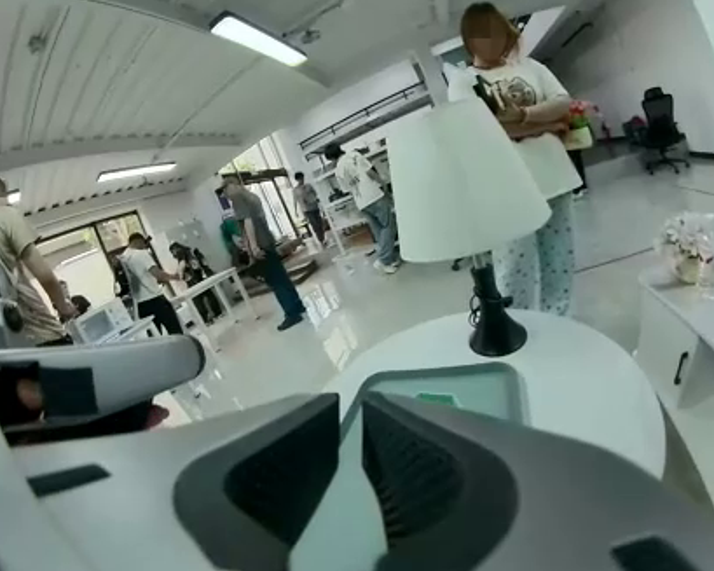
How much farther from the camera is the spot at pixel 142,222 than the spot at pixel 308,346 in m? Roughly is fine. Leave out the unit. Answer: 1.8
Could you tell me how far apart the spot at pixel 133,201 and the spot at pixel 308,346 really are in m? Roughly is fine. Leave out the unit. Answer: 4.5
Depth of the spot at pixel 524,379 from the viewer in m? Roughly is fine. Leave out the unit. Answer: 0.3
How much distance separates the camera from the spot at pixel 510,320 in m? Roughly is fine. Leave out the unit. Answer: 0.4
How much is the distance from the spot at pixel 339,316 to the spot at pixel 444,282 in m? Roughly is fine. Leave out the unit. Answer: 1.0
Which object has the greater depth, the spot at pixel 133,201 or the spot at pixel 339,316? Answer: spot at pixel 133,201
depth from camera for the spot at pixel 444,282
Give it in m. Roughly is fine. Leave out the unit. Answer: 2.3
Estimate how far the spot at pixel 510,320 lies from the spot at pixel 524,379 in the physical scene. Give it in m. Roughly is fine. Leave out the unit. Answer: 0.1
